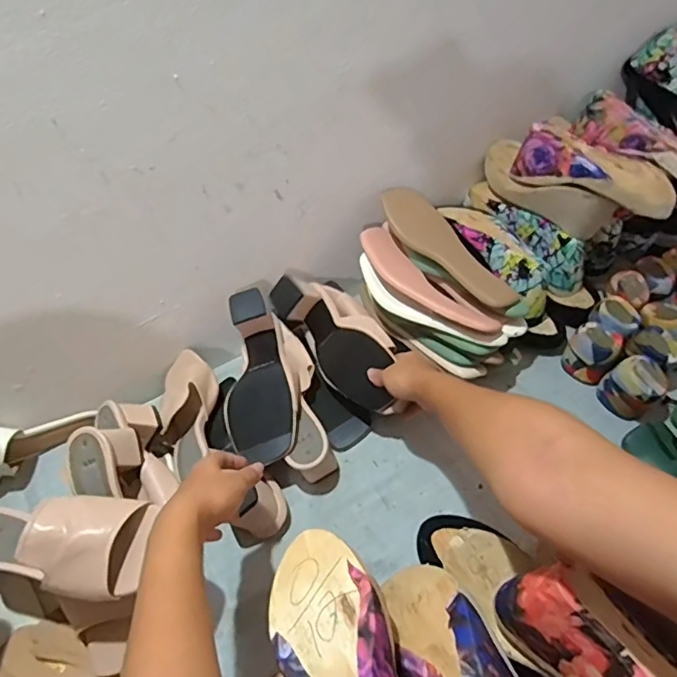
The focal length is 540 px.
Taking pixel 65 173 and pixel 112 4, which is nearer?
pixel 112 4

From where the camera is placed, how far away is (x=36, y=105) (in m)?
0.516

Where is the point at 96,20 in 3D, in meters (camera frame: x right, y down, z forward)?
(-0.221, -0.290, 0.502)

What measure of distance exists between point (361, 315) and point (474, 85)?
366 mm

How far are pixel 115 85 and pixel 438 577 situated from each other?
54.3 centimetres

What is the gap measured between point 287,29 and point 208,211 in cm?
22.4

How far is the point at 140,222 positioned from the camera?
0.639 metres

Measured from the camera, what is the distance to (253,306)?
732 mm

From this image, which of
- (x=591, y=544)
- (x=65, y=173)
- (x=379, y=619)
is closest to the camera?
(x=591, y=544)

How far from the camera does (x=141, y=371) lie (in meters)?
0.780

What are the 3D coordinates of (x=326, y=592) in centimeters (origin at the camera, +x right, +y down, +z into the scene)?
(-0.8, 18.1, 38.7)

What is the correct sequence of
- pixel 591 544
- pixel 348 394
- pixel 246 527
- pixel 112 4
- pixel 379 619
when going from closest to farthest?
pixel 591 544 → pixel 379 619 → pixel 112 4 → pixel 246 527 → pixel 348 394

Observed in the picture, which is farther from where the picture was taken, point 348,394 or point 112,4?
point 348,394

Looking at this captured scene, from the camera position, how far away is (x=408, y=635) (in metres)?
0.406

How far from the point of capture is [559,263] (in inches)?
31.41

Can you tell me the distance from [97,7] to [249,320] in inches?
14.88

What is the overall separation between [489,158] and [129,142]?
0.541 m

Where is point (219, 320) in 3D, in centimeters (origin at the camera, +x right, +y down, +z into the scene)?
(-17.1, -2.6, 79.0)

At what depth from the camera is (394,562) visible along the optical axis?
62.7 cm

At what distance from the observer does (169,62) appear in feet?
1.817

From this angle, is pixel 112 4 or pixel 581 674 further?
pixel 112 4

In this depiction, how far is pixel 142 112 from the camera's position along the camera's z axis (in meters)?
0.569

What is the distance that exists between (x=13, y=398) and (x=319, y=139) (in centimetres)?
50.5
